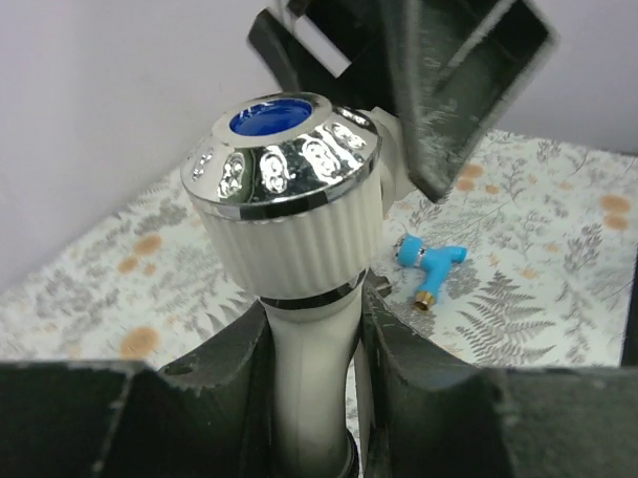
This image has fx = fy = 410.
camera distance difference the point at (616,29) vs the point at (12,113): 3.2 inches
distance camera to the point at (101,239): 24.6 inches
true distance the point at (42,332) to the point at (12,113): 10.9 inches
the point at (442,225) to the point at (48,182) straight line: 21.9 inches
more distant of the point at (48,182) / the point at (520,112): the point at (520,112)
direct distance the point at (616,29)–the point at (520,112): 7.1 inches
